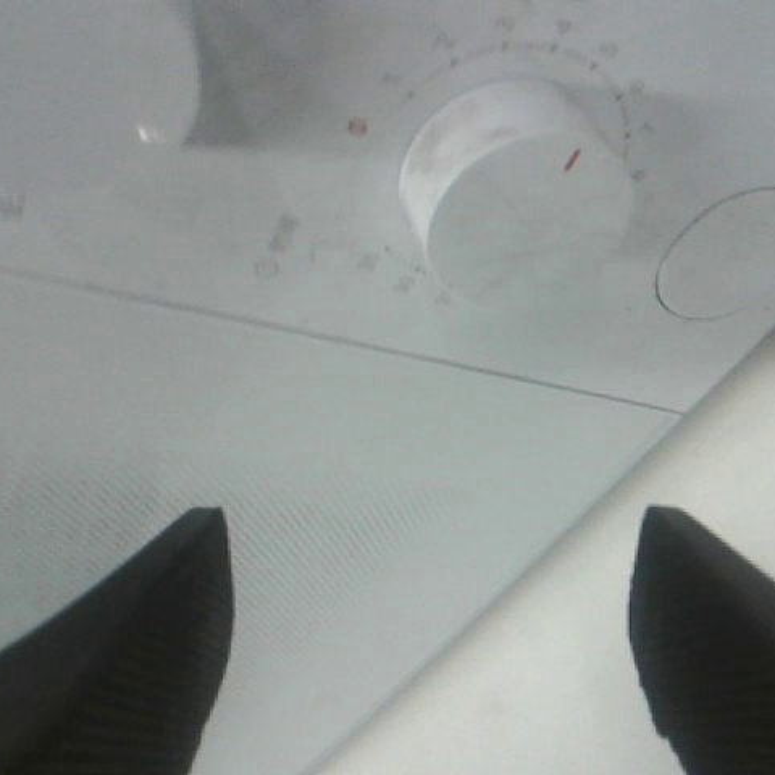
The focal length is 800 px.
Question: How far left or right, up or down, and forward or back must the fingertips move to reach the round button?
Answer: Right 68 mm; up 31 mm; forward 68 mm

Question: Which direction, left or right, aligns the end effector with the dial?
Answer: Right

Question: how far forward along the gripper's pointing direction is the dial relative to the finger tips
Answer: 27 mm

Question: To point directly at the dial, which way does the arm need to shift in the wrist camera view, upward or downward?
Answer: Up

